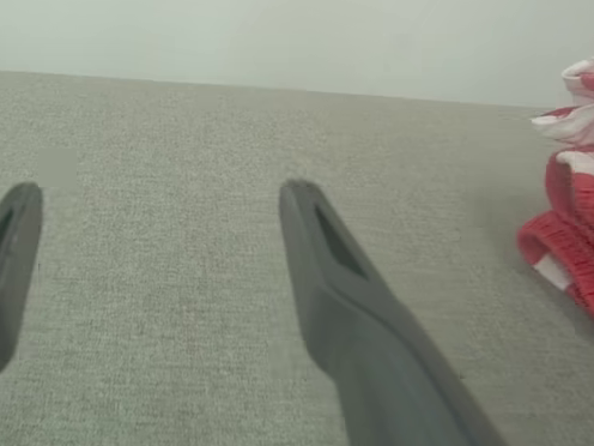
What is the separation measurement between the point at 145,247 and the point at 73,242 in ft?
0.114

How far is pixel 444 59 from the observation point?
698mm

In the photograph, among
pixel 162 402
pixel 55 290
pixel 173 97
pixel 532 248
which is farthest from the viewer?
pixel 173 97

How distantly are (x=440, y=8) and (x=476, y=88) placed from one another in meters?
0.110

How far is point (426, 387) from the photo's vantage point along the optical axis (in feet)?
0.257

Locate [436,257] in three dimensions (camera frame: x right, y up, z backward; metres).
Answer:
(0.067, -0.016, -0.315)

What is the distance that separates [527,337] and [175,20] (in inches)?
18.54

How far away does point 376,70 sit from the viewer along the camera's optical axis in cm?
68.7

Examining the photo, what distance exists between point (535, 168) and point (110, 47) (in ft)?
1.386

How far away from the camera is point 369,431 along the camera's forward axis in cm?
8.2

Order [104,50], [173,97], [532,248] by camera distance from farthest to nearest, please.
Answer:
1. [104,50]
2. [173,97]
3. [532,248]

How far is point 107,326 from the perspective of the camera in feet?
0.770

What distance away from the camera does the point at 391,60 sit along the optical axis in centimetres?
68.4

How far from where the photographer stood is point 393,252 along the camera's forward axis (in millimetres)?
310

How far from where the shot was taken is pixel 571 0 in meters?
0.690

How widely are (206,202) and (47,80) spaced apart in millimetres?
207

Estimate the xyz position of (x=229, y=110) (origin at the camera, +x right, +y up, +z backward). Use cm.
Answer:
(-4.8, 8.1, -42.0)

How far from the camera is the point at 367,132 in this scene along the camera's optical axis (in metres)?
0.425

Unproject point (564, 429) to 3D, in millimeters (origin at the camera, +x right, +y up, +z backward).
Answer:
(100, -79, -254)

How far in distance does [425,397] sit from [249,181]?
26.7 cm

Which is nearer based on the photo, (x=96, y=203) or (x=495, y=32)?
(x=96, y=203)

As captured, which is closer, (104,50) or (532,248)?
(532,248)

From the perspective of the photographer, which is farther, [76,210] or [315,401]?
[76,210]
